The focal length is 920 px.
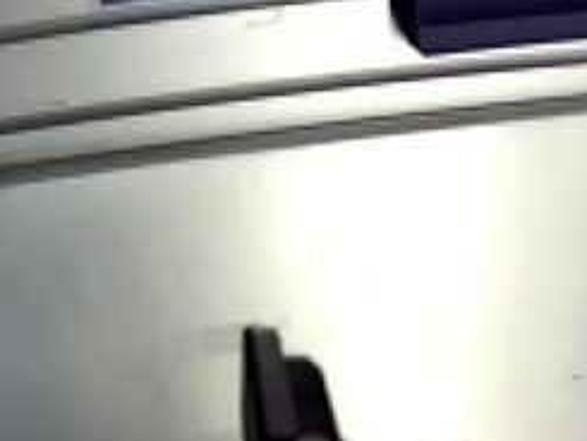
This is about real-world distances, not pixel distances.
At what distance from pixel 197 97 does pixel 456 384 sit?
25.5 cm

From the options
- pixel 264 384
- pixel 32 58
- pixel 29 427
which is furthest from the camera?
pixel 29 427

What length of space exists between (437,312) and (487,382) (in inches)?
2.78

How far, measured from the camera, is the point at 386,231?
1.753ft

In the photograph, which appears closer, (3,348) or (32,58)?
(32,58)

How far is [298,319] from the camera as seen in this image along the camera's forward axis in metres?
0.55

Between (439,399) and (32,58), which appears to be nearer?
(32,58)

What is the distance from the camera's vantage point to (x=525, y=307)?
574 mm

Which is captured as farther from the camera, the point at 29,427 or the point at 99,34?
the point at 29,427

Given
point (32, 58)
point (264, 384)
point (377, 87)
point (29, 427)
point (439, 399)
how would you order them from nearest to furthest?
point (264, 384) < point (32, 58) < point (377, 87) < point (29, 427) < point (439, 399)

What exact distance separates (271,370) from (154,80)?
358 mm

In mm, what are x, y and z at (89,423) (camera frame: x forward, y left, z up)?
(557, 126, -127)

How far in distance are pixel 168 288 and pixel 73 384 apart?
0.09 metres

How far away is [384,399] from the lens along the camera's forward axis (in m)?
0.59

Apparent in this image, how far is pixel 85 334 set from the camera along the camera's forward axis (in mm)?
530

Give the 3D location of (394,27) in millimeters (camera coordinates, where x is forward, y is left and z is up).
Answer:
(491, -56, 104)

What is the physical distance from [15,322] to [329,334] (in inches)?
7.44

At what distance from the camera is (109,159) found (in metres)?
0.49

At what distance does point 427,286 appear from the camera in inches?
21.88

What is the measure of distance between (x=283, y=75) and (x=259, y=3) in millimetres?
41

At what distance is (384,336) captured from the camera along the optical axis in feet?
1.86

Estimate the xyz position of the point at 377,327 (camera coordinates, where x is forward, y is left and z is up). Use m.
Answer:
(0.563, -0.052, -0.065)

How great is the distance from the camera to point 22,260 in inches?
19.77
